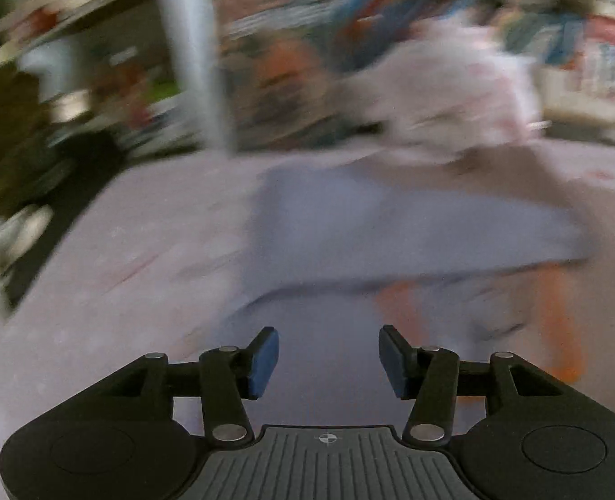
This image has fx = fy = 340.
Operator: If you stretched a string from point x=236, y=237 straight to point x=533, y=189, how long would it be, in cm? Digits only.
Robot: 30.4
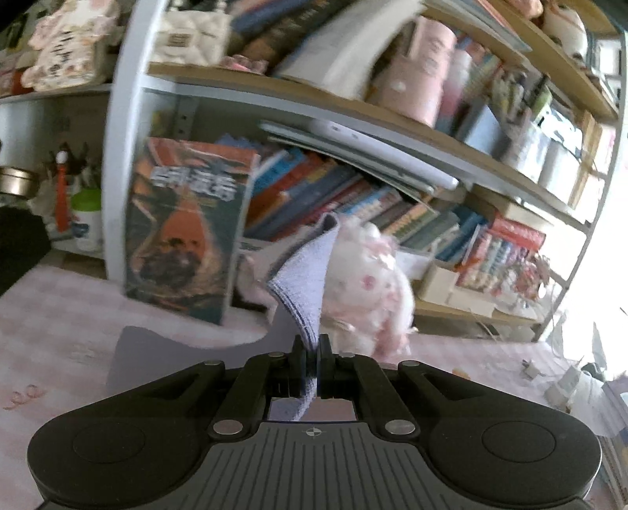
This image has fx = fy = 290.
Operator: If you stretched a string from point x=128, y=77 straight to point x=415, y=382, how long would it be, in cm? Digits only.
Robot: 42.5
